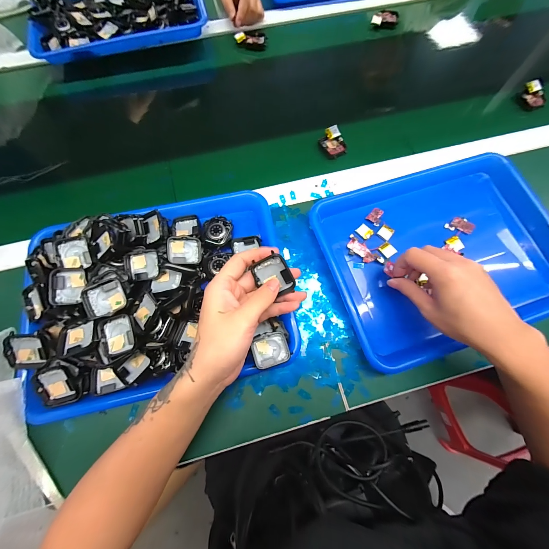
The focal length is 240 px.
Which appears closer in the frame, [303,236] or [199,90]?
[303,236]

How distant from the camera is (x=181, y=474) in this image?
0.822 meters

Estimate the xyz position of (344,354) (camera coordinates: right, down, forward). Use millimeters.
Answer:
(93, 106, 324)

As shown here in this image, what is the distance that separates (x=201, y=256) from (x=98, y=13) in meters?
0.532

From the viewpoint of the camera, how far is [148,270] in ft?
0.997

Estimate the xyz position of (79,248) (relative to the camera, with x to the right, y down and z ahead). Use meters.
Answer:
(-0.247, -0.033, 0.309)

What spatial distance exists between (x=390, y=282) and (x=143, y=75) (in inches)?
26.66

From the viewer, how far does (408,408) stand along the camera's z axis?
0.922 m

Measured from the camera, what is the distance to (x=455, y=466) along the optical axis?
0.824 m

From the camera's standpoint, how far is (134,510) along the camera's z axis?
233 mm

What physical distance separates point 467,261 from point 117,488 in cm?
39.8

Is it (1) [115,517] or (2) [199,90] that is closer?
(1) [115,517]

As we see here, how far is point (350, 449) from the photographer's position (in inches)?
15.52

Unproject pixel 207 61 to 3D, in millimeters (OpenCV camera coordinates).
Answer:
(-149, -473, 543)

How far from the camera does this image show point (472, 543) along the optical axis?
236 mm

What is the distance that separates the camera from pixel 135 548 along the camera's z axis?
70.2 cm

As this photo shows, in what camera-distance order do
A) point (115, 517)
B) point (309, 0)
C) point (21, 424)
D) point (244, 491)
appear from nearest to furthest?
1. point (115, 517)
2. point (21, 424)
3. point (244, 491)
4. point (309, 0)

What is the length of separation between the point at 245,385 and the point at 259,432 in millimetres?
56

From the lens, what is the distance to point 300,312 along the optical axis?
338mm

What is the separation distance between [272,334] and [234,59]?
0.589 metres

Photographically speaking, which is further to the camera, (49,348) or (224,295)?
(49,348)

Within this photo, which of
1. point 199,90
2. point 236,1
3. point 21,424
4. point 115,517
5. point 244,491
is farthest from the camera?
point 199,90

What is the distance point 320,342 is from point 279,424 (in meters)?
0.112
